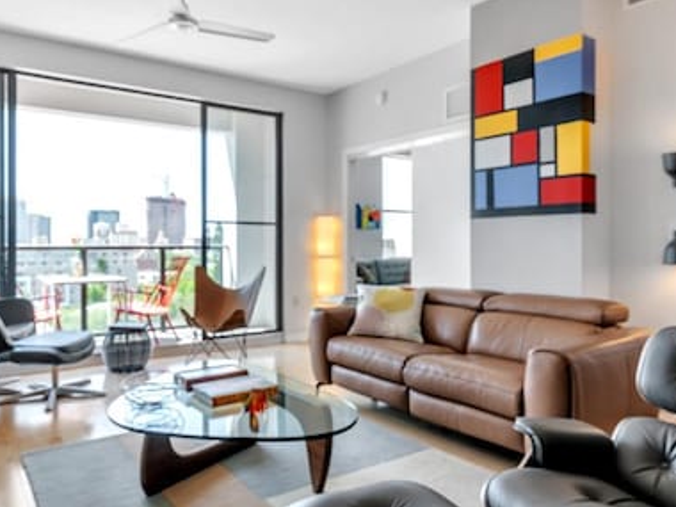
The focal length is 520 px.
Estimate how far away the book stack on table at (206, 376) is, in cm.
269.8
